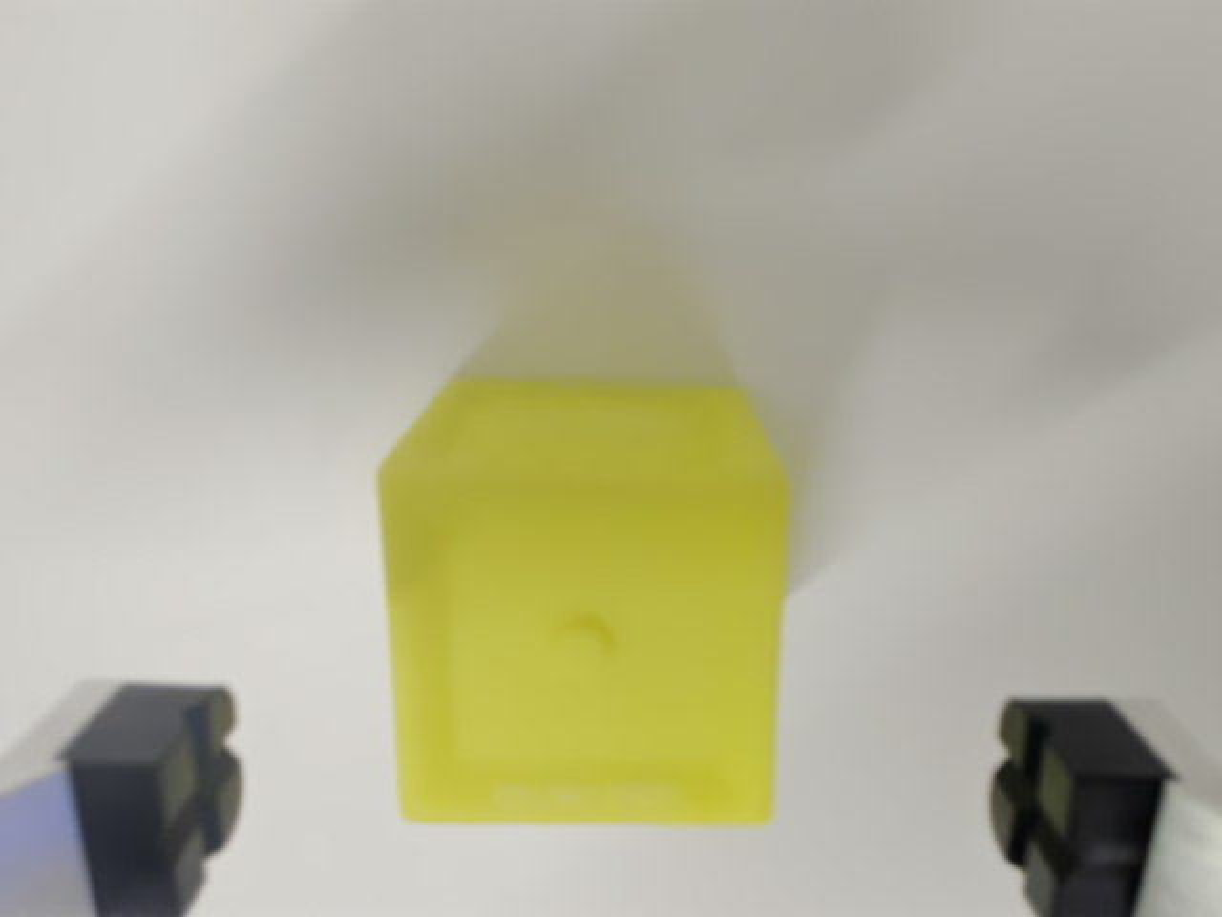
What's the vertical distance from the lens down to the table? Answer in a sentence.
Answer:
The lens's height over the table is 17.3 cm.
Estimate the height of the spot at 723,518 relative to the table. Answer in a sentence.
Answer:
The spot at 723,518 is 5.2 cm above the table.
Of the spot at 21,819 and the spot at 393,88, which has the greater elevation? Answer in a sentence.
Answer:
The one that's higher is the spot at 21,819.
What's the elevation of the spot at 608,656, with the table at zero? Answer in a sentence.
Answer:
Relative to the table, the height of the spot at 608,656 is 5.2 cm.
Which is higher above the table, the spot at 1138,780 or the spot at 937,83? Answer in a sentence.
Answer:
Of the spot at 1138,780 and the spot at 937,83, the spot at 1138,780 is higher.
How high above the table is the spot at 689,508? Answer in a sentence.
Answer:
Measured up from the table, the spot at 689,508 is at 5.2 cm.
